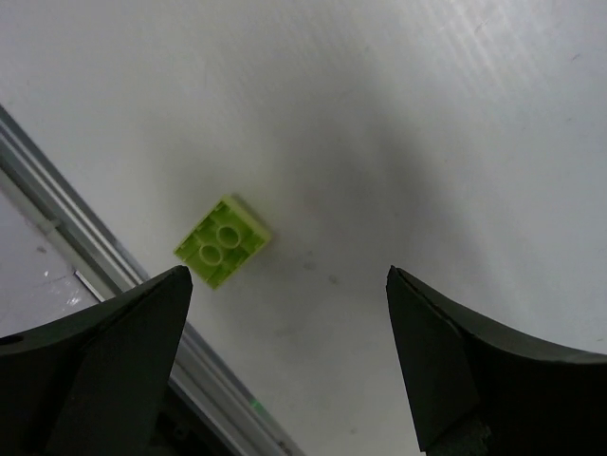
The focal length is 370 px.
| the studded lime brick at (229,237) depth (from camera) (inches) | 7.5 |
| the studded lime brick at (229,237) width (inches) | 1.2 |
